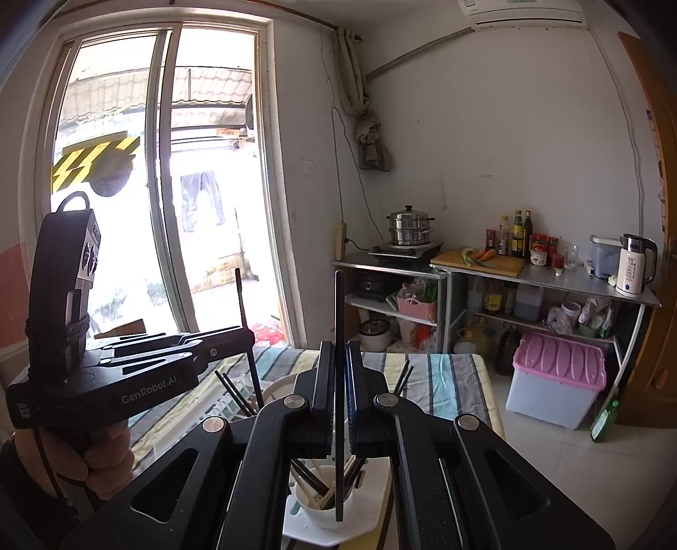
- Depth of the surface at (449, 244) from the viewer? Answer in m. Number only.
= 1.529
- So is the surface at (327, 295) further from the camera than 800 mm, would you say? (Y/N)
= Y
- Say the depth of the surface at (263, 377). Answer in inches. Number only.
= 21.6
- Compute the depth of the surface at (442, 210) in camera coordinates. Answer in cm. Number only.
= 151.2
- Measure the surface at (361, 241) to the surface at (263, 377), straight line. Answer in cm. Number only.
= 135.7
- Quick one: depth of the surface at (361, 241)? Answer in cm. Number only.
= 176.4
